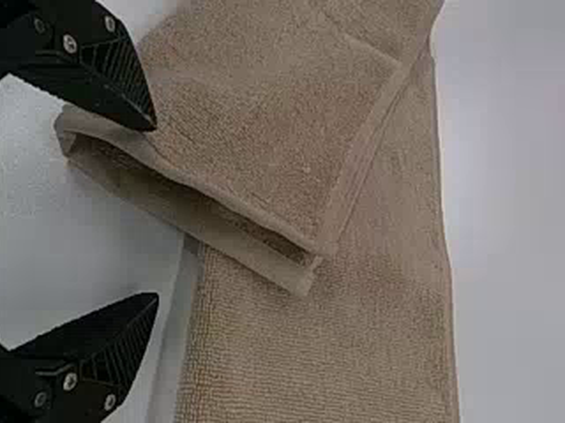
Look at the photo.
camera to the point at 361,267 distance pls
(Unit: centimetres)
It's 23.6 centimetres away.
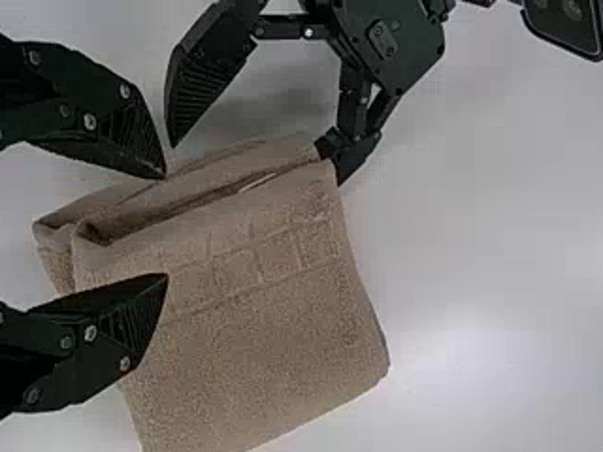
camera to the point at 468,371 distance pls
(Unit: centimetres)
It's 39.5 centimetres away.
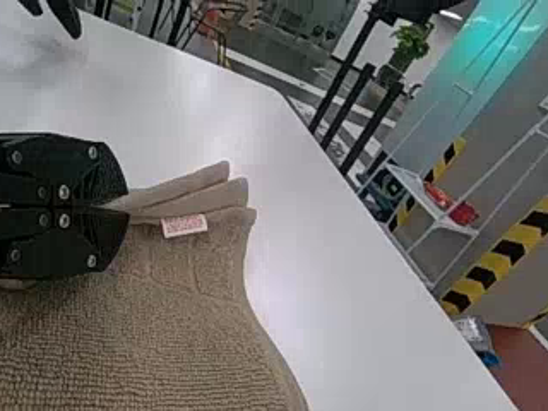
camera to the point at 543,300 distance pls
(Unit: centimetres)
It's 228.0 centimetres away.
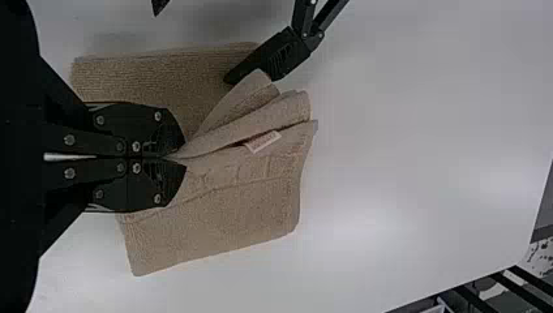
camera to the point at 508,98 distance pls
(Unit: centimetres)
It's 43.4 centimetres away.
